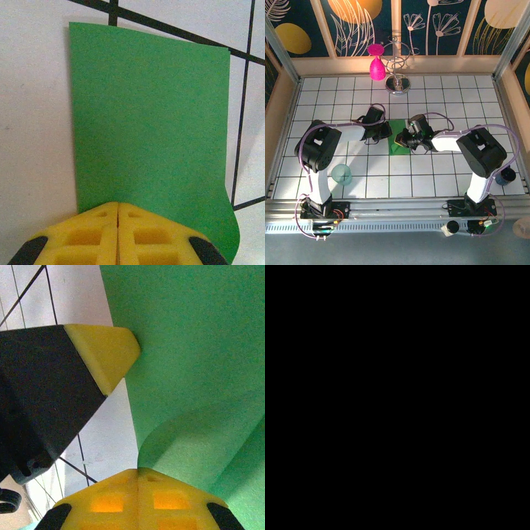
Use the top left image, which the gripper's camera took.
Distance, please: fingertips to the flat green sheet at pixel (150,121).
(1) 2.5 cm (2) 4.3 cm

2

